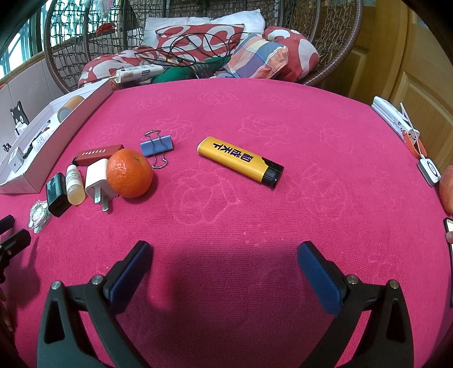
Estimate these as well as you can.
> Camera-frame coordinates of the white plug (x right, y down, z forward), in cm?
[-10.3, -0.9, 11.5]
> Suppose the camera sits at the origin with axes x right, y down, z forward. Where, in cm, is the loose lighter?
[1.4, -2.5, 14.4]
